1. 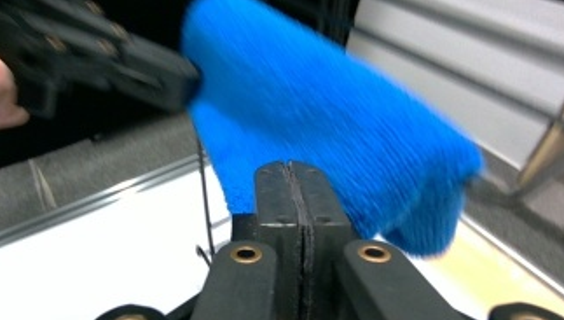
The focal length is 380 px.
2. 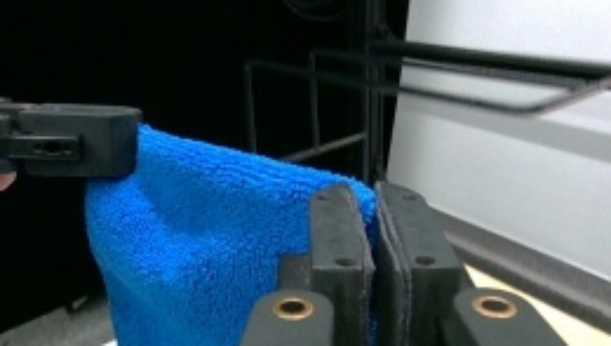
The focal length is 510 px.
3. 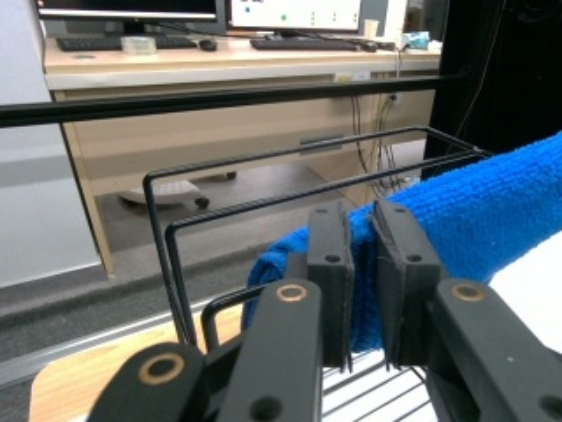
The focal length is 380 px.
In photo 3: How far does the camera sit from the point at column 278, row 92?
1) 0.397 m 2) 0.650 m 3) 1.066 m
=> 3
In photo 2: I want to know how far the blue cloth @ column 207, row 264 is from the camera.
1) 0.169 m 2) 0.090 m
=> 1
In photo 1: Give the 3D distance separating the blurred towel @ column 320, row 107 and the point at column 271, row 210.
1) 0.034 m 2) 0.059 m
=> 2
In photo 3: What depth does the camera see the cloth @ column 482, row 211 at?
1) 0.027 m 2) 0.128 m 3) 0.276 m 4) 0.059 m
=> 2
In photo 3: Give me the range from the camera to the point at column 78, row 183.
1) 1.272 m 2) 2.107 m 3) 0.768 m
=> 1
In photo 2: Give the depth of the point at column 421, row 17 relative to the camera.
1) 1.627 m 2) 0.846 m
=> 1
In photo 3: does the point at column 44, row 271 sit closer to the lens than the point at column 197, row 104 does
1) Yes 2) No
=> 2
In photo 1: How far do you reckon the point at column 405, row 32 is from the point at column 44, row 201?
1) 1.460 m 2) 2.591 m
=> 1
